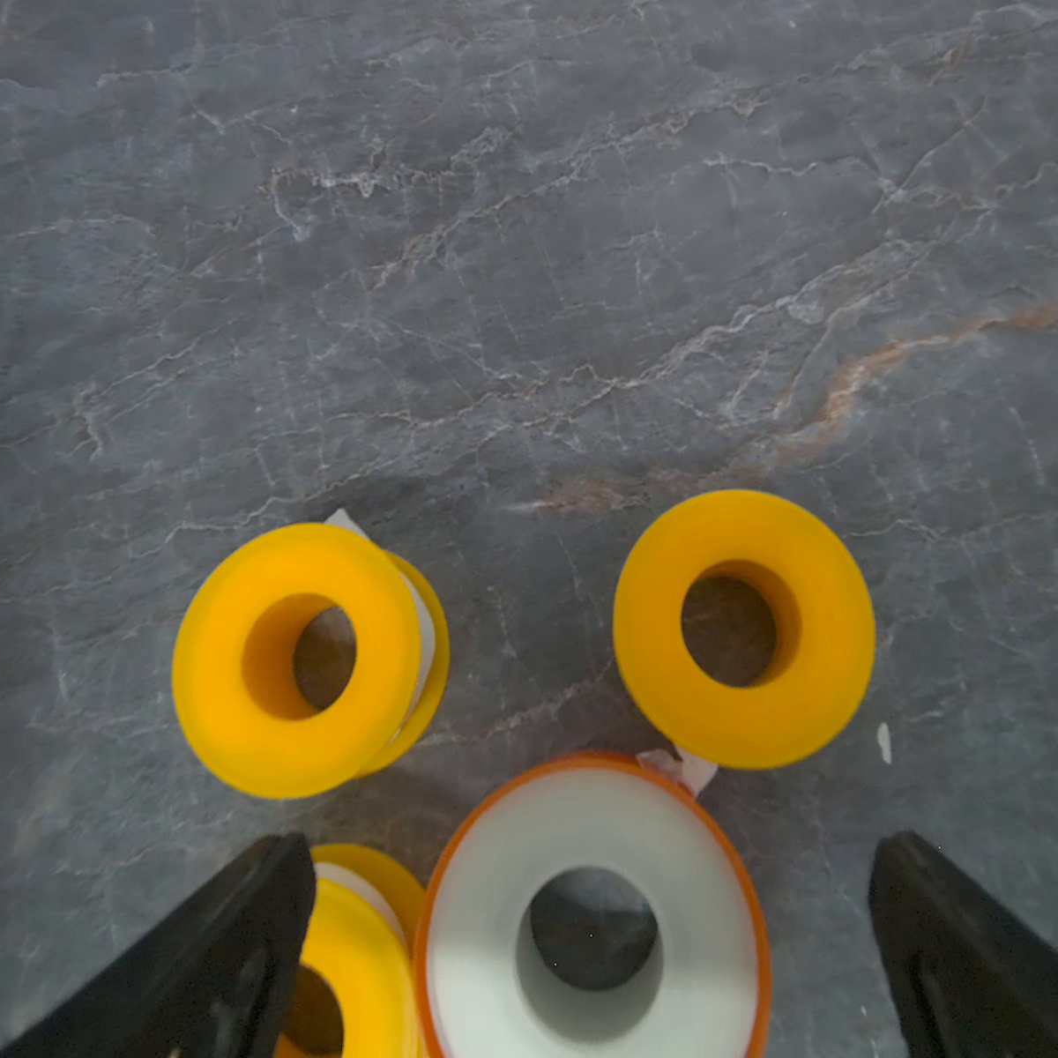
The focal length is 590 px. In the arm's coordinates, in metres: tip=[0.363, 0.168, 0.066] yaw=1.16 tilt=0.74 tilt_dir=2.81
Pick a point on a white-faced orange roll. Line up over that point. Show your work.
White-faced orange roll: at (588, 917)
Spot straight below the gripper: (604, 826)
Error right in the picture ≈ -0.005 m
Error up in the picture ≈ -0.023 m
Picture right, in the arm's axes = (cos(yaw), sin(yaw)) = (cos(1.16), sin(1.16)) = (0.399, 0.917)
Picture up, in the arm's axes = (-sin(yaw), cos(yaw)) = (-0.917, 0.399)
Move = error right × picture right + error up × picture up = -0.005 × (0.399, 0.917) + (-0.023) × (-0.917, 0.399) = (0.019, -0.014) m
Target = tip + move = (0.363, 0.168) + (0.019, -0.014) = (0.382, 0.154) m
Length of the move = √(0.019² + (-0.014)²) = 0.024 m
Lined up before the move (within 0.02 m)? 0.024 ≥ 0.02, so no
